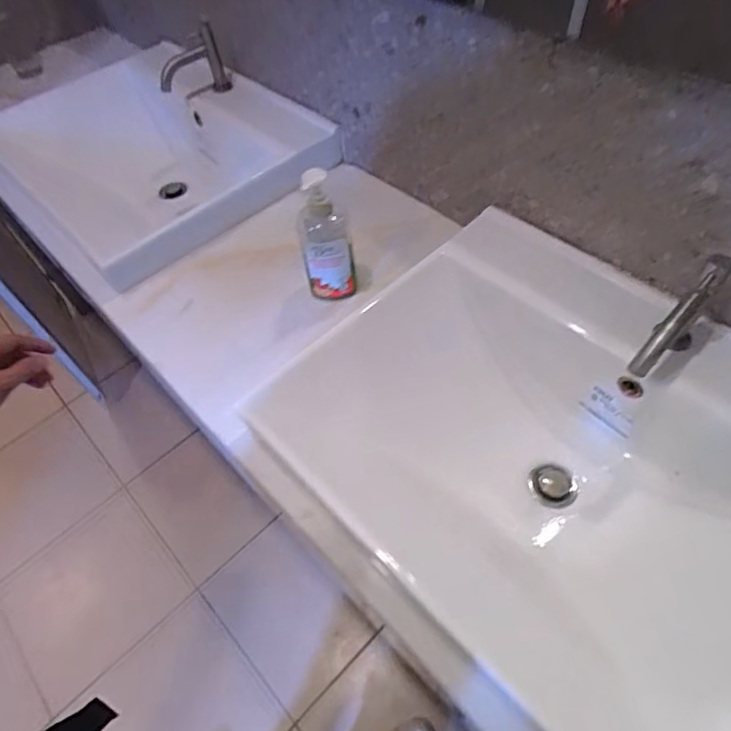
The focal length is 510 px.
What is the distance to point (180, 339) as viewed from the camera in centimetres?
77.4

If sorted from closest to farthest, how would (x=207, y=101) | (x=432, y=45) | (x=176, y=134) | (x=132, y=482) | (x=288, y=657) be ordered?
(x=432, y=45) < (x=207, y=101) < (x=176, y=134) < (x=288, y=657) < (x=132, y=482)

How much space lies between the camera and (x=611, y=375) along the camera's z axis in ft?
2.15

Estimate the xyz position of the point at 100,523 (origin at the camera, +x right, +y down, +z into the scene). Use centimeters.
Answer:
(-78.4, 46.8, 151.6)

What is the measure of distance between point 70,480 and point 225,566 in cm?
60.8

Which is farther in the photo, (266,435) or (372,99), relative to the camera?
(372,99)

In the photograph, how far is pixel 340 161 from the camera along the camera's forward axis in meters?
0.97

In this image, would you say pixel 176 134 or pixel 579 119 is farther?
pixel 176 134

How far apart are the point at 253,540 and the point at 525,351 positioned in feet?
3.28

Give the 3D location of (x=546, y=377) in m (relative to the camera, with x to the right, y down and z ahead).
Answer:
(0.241, 0.016, 0.682)

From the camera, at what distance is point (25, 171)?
1.13 m

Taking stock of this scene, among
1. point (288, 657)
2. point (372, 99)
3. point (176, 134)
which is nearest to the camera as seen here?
point (372, 99)

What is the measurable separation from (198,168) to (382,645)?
1.21 m

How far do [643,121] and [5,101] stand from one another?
58.22 inches

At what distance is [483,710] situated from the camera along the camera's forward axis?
1.474 feet

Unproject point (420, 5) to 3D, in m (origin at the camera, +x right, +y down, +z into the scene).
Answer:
(0.071, -0.461, 0.656)

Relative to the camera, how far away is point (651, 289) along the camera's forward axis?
650mm

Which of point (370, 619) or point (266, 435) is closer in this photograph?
point (266, 435)

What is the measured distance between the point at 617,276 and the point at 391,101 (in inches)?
17.35

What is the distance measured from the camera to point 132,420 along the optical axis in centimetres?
164.5

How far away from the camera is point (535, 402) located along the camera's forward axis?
681mm

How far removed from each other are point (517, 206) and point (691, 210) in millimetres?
237

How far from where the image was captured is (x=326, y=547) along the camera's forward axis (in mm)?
554
